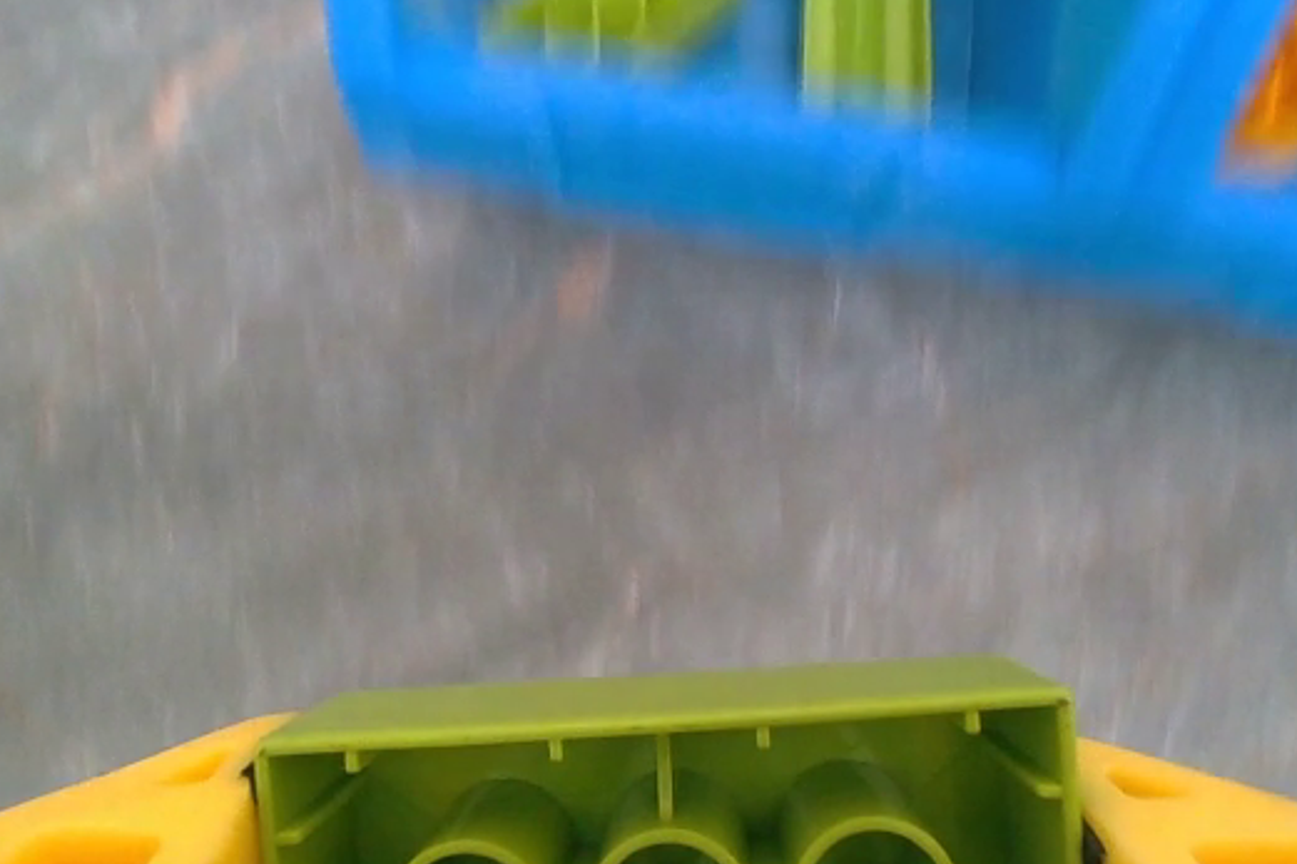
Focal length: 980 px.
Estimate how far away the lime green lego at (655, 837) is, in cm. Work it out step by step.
Real span ≈ 6.3 cm
Edges: (262, 837), (1079, 837)
Span in the image = 1079 − 262 = 817 px
Depth = focal length × real span ÷ span in the image = 980 × 6.3 ÷ 817 = 7.6 cm
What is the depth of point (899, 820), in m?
0.077
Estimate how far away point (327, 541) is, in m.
0.214
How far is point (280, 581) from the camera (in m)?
0.211
